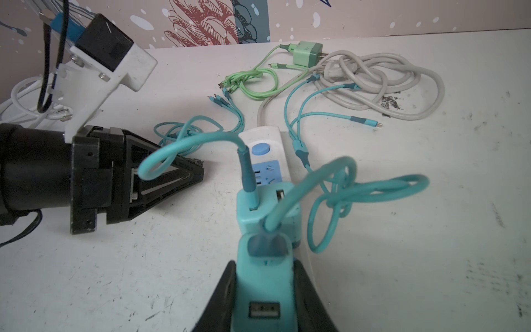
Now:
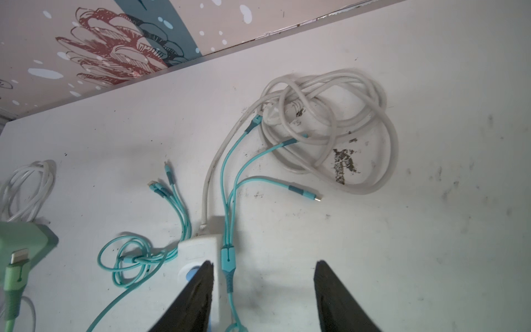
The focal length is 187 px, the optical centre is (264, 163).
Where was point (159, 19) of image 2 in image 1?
[252, 5]
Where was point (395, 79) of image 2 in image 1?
[431, 67]
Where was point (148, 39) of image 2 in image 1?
[236, 18]
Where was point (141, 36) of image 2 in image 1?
[232, 14]
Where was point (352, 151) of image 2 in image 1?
[396, 98]
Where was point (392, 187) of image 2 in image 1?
[431, 119]
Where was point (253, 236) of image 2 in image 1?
[304, 136]
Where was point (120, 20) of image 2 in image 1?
out of view
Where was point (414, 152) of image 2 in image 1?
[448, 103]
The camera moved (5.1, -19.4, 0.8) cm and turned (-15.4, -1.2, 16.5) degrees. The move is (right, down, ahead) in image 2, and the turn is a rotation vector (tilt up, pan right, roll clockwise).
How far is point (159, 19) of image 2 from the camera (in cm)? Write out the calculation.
In image 1: (252, 5)
Lens distortion: small, but non-square pixels can throw off triangulation
Depth by eye ≈ 33.0 cm
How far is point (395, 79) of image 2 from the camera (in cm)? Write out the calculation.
In image 1: (431, 67)
Lens distortion: small, but non-square pixels can throw off triangulation
Depth by eye ≈ 23.2 cm
